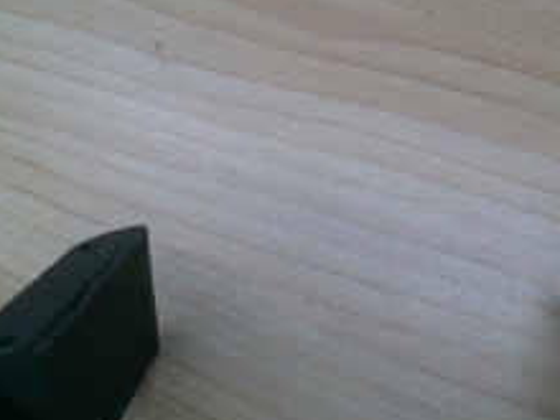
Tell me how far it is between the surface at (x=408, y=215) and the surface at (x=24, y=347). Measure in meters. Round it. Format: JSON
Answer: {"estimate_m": 0.10}
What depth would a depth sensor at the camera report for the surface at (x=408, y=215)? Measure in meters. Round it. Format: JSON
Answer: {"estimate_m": 0.14}
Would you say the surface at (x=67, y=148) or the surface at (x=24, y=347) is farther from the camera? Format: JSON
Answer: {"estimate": "surface at (x=67, y=148)"}
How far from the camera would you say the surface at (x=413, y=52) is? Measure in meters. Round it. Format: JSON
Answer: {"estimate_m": 0.16}
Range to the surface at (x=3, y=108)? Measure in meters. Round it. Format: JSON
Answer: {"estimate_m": 0.17}
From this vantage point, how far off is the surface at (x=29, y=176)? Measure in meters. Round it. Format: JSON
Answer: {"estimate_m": 0.16}
